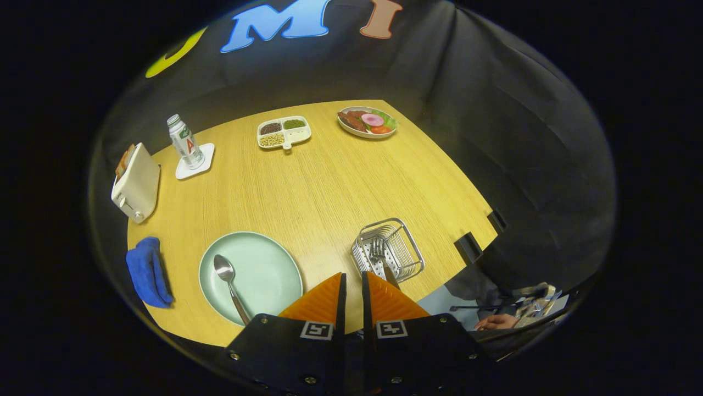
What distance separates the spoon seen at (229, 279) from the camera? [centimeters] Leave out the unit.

21.6

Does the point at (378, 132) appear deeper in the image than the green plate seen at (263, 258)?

Yes.

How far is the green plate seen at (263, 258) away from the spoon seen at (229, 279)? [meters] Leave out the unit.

0.086

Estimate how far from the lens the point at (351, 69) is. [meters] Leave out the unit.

0.532

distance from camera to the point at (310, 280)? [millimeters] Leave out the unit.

273

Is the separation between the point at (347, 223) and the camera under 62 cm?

Yes.

